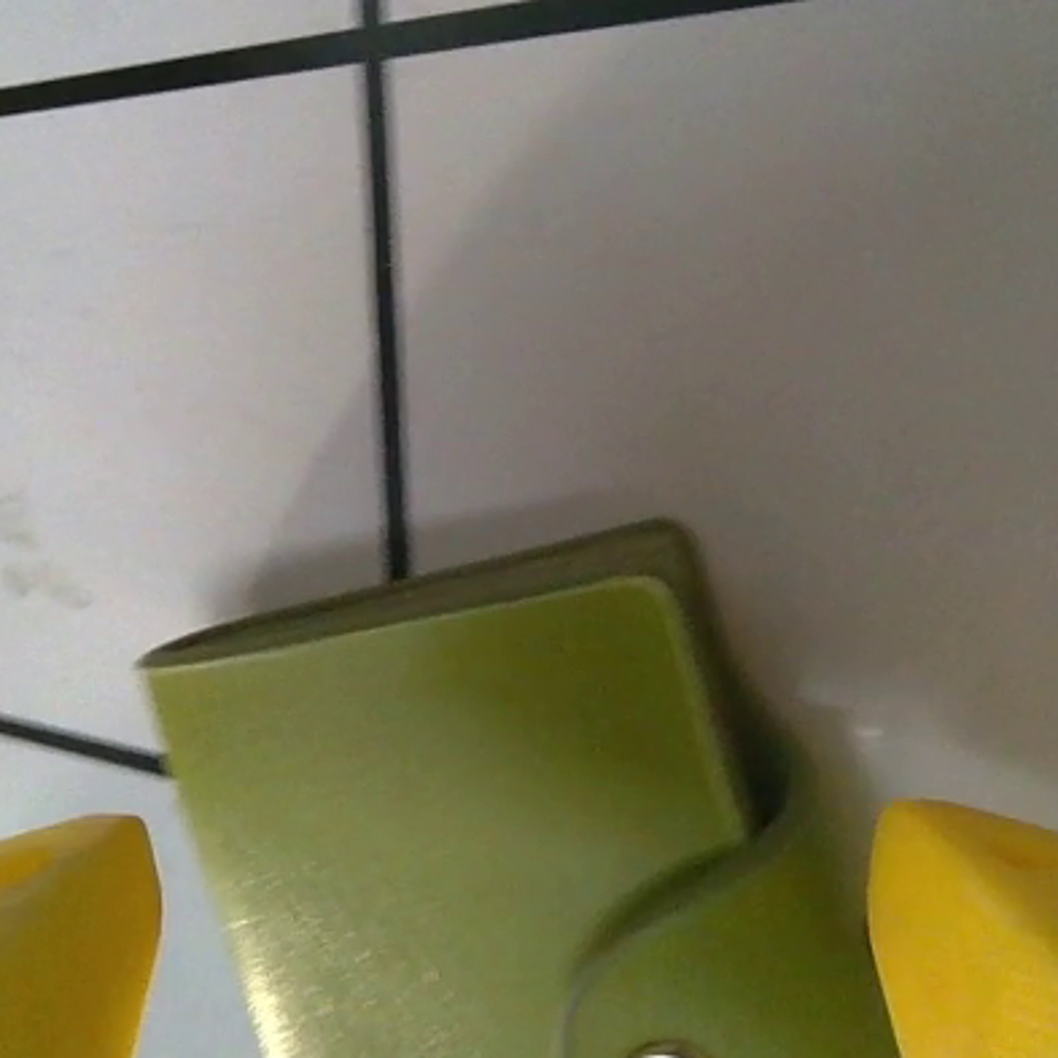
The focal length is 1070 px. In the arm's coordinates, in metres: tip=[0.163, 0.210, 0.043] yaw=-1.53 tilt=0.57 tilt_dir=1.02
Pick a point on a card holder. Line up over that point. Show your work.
Card holder: pixel (459, 870)
Where the gripper would land: (582, 791)
Gap right in the picture ≈ -0.013 m
Gap up in the picture ≈ -0.011 m
Picture right, in the arm's axes = (cos(yaw), sin(yaw)) = (cos(-1.53), sin(-1.53)) = (0.041, -0.999)
Picture up, in the arm's axes = (-sin(yaw), cos(yaw)) = (0.999, 0.041)
Move = gap right × picture right + gap up × picture up = -0.013 × (0.041, -0.999) + (-0.011) × (0.999, 0.041) = (-0.012, 0.013) m
Goal = tip + move = (0.163, 0.210) + (-0.012, 0.013) = (0.151, 0.223) m
Distance to move = √((-0.012)² + 0.013²) = 0.018 m
Lined up to begin with (within 0.02 m)? 0.018 < 0.02, so yes
